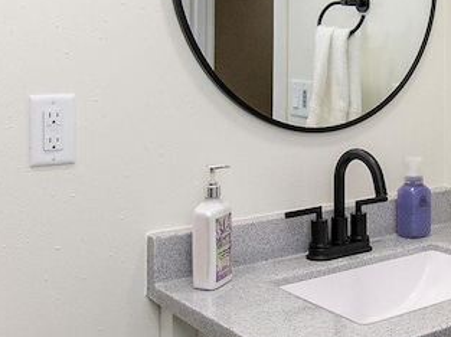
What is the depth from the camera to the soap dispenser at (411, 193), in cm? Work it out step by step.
Opposite edges: (413, 157), (413, 240)
True span across the line of sight ≈ 19.7 cm
Span in pixels = 240 − 157 = 83 px
Focal length ≈ 720 px
Depth = focal length × true span / span in pixels = 720 × 19.7 / 83 = 170.9 cm
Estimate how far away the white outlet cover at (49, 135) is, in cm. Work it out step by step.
Opposite edges: (51, 94), (53, 165)
True span across the line of sight ≈ 12.8 cm
Span in pixels = √((53 − 51)² + (165 − 94)²) = 71 px
Depth = focal length × true span / span in pixels = 720 × 12.8 / 71 = 129.8 cm
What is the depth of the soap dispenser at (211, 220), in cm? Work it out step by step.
Opposite edges: (212, 166), (211, 290)
True span across the line of sight ≈ 23.4 cm
Span in pixels = √((212 − 211)² + (290 − 166)²) = 124 px
Depth = focal length × true span / span in pixels = 720 × 23.4 / 124 = 135.9 cm
